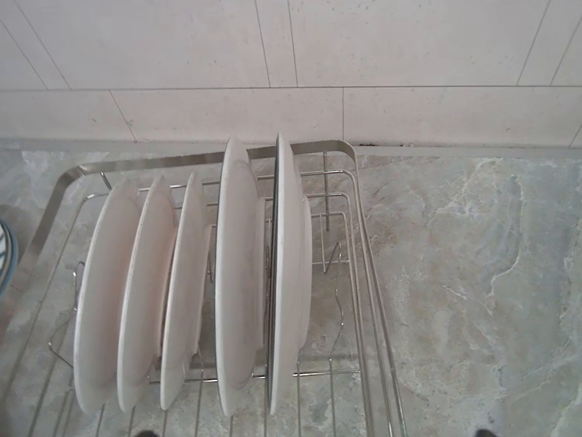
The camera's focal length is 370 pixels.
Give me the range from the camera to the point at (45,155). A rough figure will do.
It's about 60 centimetres away.
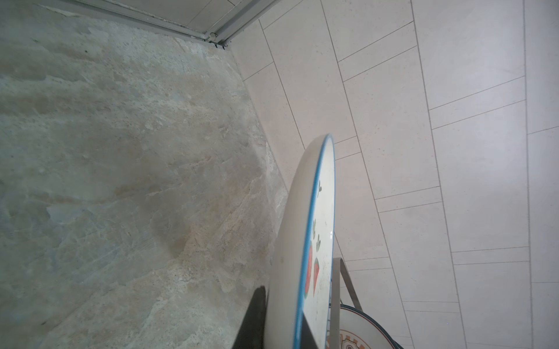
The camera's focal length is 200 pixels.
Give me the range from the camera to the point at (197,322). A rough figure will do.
It's about 21 centimetres away.
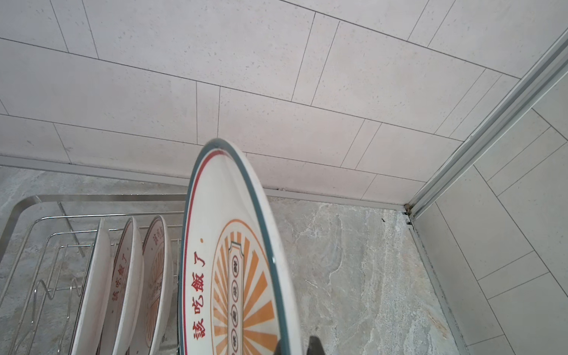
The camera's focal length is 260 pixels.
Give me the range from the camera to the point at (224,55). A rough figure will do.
It's about 41 centimetres away.
